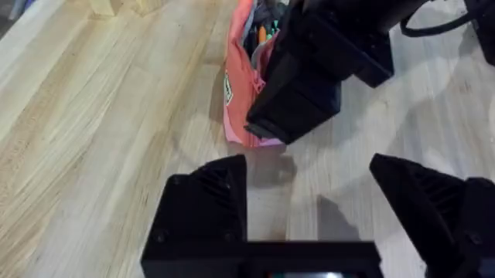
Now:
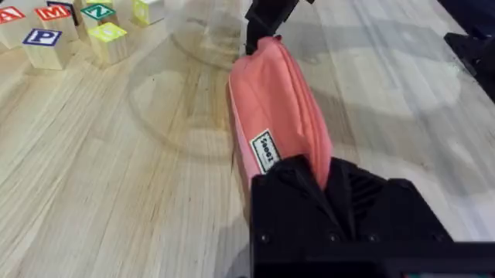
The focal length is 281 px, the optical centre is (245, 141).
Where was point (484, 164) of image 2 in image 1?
[445, 107]
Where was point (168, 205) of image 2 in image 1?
[182, 112]
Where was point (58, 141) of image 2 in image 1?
[112, 66]
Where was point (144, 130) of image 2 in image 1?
[169, 62]
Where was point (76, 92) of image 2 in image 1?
[124, 33]
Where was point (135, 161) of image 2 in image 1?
[162, 83]
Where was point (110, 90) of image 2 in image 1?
[147, 32]
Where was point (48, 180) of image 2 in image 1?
[107, 90]
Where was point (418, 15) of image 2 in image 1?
out of view
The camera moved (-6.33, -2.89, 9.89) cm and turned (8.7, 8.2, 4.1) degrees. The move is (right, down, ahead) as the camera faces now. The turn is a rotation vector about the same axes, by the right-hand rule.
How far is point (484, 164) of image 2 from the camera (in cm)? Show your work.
Same point in image 1: (445, 107)
Lens distortion: small
With the camera's turn undone = (445, 107) rotated by (-8.7, -8.2, -4.1) degrees = (387, 139)
Disparity in x = 387 − 484 = -97 px
Pixels from centre = 387 − 245 = 142 px
Depth = (focal length × move right − pixels from centre × move ahead) / disparity = (281 × (-6.33) − 142 × 9.89) / (-97) = (-1778.73 − 1404.38) / (-97) = -3183.11 / (-97) = 32.8 cm
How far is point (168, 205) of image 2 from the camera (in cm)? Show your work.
Same point in image 1: (182, 112)
Lens distortion: small
With the camera's turn undone = (182, 112) rotated by (-8.7, -8.2, -4.1) degrees = (138, 161)
Disparity in y = 161 − 205 = -44 px
Pixels from centre = 161 − 141 = 20 px
Depth = (focal length × move down − pixels from centre × move ahead) / disparity = (281 × (-2.89) − 20 × 9.89) / (-44) = (-812.09 − 197.8) / (-44) = -1009.89 / (-44) = 23.0 cm
